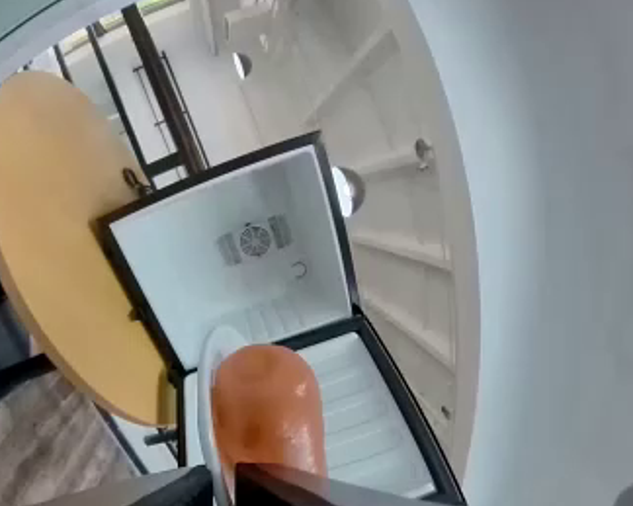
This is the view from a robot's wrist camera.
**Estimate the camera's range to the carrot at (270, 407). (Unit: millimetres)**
Depth: 105 millimetres.

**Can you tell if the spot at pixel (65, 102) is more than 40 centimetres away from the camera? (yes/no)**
Yes.

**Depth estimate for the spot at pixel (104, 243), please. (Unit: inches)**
I'd estimate 20.3 inches.

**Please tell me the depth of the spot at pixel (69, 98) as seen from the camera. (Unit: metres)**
0.570 metres, roughly.

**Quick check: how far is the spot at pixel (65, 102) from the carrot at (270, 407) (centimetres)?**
I'd say 85.5 centimetres.

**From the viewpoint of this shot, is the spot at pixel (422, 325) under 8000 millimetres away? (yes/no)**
Yes.

